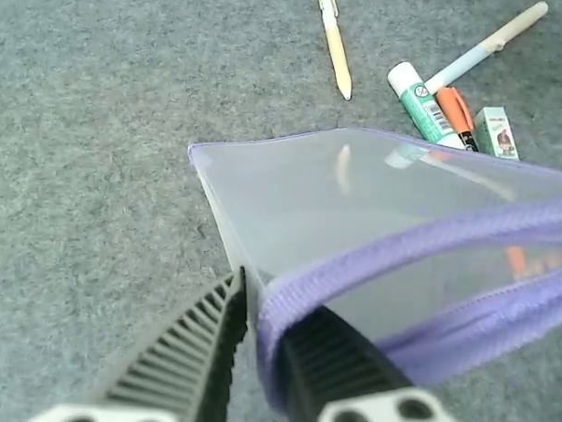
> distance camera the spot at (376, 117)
31.4 centimetres
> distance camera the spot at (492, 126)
29.4 centimetres
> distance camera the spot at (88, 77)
32.9 centimetres
